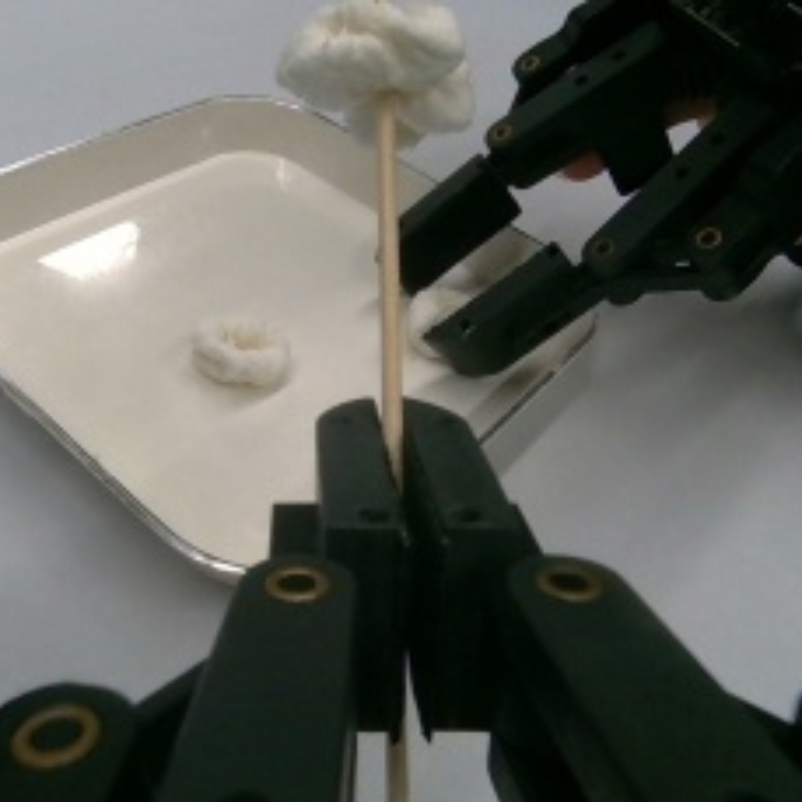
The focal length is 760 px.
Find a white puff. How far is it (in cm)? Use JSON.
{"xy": [239, 348], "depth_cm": 19.3}
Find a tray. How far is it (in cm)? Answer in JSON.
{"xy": [187, 218], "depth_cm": 23.9}
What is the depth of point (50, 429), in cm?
15.7
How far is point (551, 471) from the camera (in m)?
0.20
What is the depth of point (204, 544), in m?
0.16
